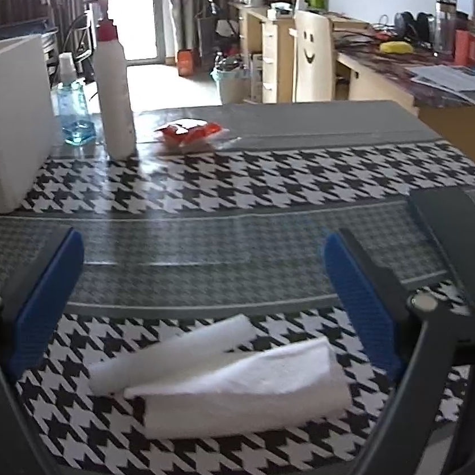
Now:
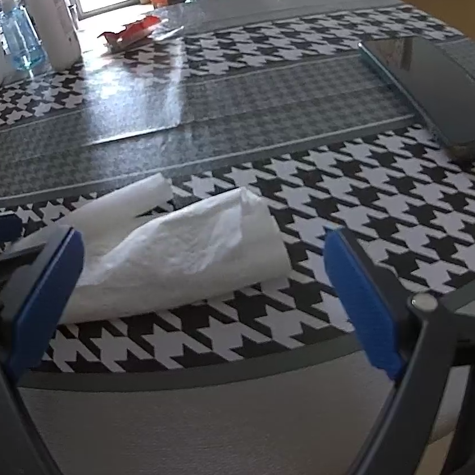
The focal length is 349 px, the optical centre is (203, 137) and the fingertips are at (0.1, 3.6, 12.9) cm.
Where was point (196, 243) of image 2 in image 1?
[287, 373]
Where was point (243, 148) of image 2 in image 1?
[309, 295]
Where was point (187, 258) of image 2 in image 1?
[279, 383]
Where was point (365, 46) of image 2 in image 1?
[411, 194]
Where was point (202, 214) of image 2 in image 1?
[292, 353]
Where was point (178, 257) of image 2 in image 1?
[271, 381]
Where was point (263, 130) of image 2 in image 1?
[326, 277]
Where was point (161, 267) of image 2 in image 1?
[255, 389]
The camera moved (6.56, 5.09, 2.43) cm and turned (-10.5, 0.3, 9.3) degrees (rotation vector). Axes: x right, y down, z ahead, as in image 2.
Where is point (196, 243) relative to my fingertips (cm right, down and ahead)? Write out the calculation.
Same point in image 1: (287, 373)
Lens distortion: too large to triangulate
Depth by eye: about 14.2 cm
Right of the camera: about -0.3 cm
Down from the camera: about 4.5 cm
From the fingertips = (right, down, depth) - fingertips = (-0.3, 4.5, 14.2) - (0.1, 3.6, 12.9) = (-0.4, 0.9, 1.3) cm
Between the fingers? maybe
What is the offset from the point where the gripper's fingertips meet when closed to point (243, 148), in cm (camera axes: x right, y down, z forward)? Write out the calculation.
Same point in image 1: (309, 295)
Lens distortion: too large to triangulate
Depth by eye: about 22.0 cm
Right of the camera = (x - centre x) * depth / focal length = (243 - 203) * 22.0 / 349 = 2.5 cm
Down from the camera = (y - centre y) * depth / focal length = (148 - 137) * 22.0 / 349 = 0.7 cm
From the fingertips = (right, down, depth) - fingertips = (2.5, 0.7, 22.0) - (0.1, 3.6, 12.9) = (2.4, -2.9, 9.1) cm
Between the fingers? no
